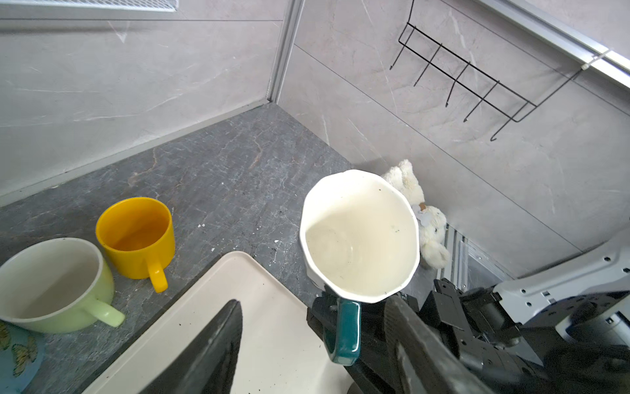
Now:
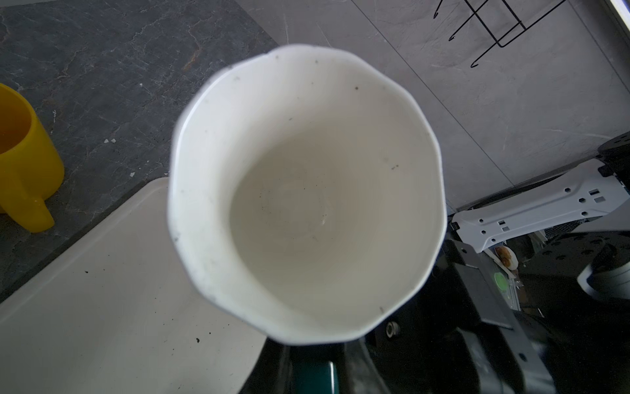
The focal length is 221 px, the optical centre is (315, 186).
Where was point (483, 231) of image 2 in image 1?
[529, 303]
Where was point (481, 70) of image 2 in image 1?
[503, 141]
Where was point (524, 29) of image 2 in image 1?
[534, 106]
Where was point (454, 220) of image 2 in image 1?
[495, 290]
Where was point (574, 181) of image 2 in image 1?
[612, 250]
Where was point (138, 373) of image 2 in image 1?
out of view
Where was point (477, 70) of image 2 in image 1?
[498, 141]
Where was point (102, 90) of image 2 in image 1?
[199, 190]
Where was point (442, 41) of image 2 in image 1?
[459, 121]
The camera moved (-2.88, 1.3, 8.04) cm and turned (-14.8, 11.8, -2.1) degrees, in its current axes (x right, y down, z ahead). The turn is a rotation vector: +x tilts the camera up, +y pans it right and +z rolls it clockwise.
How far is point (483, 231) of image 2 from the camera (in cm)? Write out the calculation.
In image 1: (529, 303)
Lens distortion: small, but non-square pixels can throw off triangulation
Depth by eye ≈ 37.3 cm
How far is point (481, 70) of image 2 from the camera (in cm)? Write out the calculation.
In image 1: (503, 141)
Lens distortion: small, but non-square pixels can throw off triangulation
Depth by eye ≈ 51.9 cm
